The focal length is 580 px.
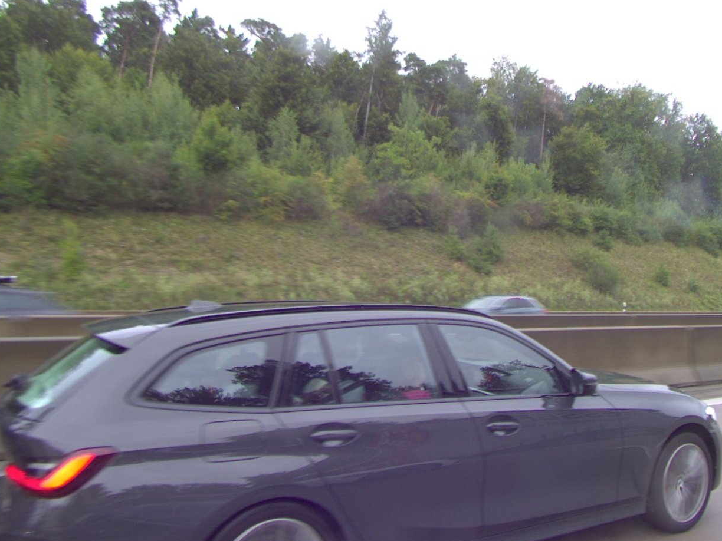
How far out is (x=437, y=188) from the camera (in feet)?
142

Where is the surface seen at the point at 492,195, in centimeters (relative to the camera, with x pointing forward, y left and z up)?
(4989, -1137, 620)

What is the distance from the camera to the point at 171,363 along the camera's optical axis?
364 cm

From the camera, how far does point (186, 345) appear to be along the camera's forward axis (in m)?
2.43

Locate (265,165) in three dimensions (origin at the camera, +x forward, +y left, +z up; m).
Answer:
(36.89, 5.95, 6.30)

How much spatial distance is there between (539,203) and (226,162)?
29.8m

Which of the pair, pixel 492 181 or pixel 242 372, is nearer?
pixel 242 372

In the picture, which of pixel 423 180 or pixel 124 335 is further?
pixel 423 180

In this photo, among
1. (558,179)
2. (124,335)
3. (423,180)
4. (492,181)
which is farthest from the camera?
(558,179)

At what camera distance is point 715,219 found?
72.5 m

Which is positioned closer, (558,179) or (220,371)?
(220,371)

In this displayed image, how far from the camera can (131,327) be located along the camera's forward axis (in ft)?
7.88

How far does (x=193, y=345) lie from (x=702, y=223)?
3151 inches

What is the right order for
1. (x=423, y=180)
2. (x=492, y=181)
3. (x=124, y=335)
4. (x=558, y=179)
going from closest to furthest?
(x=124, y=335) → (x=423, y=180) → (x=492, y=181) → (x=558, y=179)

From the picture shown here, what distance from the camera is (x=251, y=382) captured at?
2.54 m

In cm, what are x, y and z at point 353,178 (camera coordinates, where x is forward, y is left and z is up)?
(4161, 53, 628)

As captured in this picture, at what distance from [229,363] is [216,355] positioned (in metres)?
0.10

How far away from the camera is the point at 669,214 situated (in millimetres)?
66638

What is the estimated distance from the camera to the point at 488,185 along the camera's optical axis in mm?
49197

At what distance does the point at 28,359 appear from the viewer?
9.62ft

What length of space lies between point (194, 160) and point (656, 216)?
53339 millimetres

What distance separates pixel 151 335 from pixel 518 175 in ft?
230

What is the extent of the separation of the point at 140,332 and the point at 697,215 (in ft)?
274
